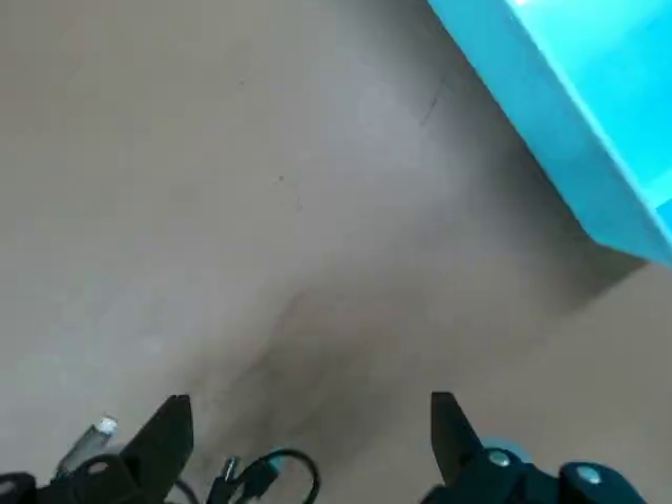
Which is further into the scene, the blue box located at (555, 95) or point (152, 20)?
=> point (152, 20)
Please report the distance between the lens and point (381, 485). [meters]
=> 0.335 m
distance point (222, 127) and the blue box located at (555, 95)
[meters]
=> 0.229 m
How far from the camera would you say point (222, 127) is, in meters?
=> 0.314 m
Depth reading at point (108, 202), in meters?
=> 0.325 m
